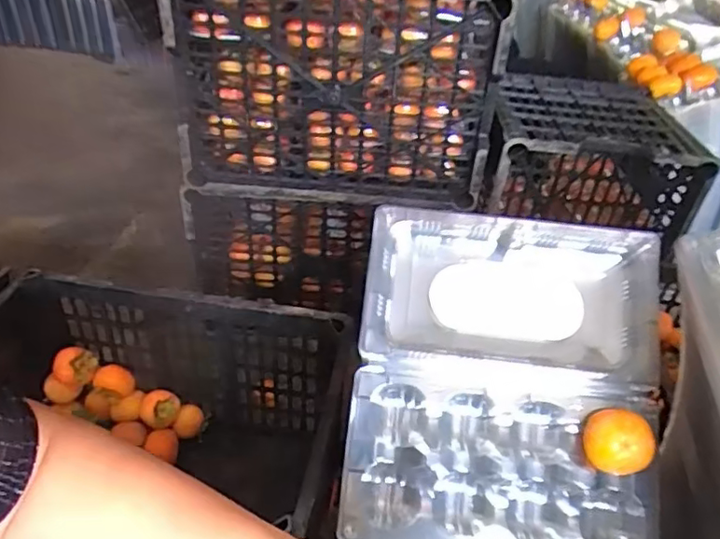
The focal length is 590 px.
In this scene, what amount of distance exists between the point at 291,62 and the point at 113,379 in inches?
23.22

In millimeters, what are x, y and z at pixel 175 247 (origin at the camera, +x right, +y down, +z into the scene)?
(-457, -55, 1469)

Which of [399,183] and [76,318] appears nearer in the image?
[76,318]

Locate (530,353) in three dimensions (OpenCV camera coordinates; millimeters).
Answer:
(157, 78, 540)

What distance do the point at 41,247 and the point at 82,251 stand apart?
115 mm

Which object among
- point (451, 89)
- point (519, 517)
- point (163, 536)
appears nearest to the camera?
point (163, 536)

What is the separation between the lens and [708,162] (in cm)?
91.5

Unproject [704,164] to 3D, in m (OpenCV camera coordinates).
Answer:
(0.545, -0.166, 0.919)

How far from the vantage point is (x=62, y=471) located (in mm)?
333

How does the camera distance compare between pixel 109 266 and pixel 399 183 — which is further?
pixel 109 266

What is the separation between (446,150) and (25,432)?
783 mm

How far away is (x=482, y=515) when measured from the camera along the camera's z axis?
1.622 feet

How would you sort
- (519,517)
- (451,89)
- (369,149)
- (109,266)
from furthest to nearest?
1. (109,266)
2. (369,149)
3. (451,89)
4. (519,517)

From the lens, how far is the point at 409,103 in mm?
939

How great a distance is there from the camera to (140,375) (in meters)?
1.003

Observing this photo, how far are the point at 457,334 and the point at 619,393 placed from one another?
15.0 cm

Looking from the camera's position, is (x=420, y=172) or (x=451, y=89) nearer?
(x=451, y=89)

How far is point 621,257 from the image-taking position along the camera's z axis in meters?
0.545

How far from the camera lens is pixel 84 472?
0.334 meters

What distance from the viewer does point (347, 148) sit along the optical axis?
100.1cm

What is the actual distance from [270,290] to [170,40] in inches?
20.52

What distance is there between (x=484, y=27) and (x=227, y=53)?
0.391m

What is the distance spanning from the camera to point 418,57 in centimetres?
87.6
